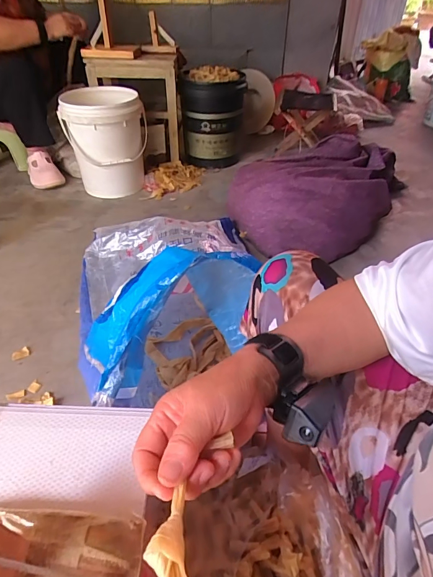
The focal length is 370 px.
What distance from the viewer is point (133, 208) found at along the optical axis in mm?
1444

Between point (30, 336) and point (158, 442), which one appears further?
point (30, 336)

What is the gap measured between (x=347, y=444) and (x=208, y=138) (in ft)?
4.713

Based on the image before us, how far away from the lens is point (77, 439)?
0.353 m

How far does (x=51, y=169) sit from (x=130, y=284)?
112.6 centimetres

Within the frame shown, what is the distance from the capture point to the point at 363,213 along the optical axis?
1.181 m

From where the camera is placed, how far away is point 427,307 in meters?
0.312

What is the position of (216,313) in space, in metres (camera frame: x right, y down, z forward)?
(0.001, 0.044, 0.663)

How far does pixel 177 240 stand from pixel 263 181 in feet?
1.271

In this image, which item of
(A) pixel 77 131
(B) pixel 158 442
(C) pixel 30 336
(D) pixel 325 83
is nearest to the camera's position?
(B) pixel 158 442

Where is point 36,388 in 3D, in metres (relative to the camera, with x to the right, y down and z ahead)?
(-0.393, 0.219, 0.806)

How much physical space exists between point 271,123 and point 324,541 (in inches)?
80.93

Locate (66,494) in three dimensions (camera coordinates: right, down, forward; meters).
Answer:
(-0.129, 0.176, 0.316)

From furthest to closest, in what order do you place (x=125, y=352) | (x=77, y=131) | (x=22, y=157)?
(x=22, y=157) → (x=77, y=131) → (x=125, y=352)

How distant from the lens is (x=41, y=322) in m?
0.950

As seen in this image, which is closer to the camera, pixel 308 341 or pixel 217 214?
pixel 308 341

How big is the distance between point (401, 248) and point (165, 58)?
1.145 m

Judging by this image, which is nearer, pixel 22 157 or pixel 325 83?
pixel 22 157

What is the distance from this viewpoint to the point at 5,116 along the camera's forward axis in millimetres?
1464

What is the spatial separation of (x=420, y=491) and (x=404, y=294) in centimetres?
17.1

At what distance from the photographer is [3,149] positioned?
5.357ft

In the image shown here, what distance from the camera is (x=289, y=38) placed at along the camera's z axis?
1953 millimetres

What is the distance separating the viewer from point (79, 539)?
274mm
